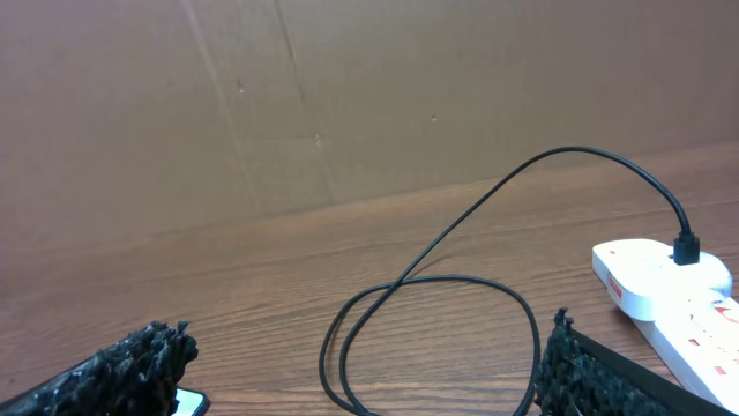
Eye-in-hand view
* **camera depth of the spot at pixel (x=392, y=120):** 592 mm.
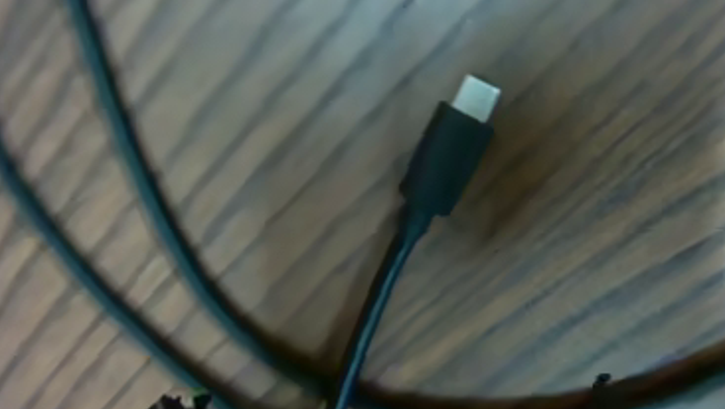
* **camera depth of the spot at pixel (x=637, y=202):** 127 mm.
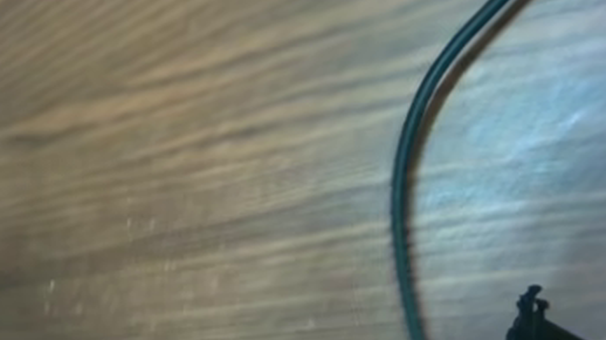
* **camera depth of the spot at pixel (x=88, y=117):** 259 mm.
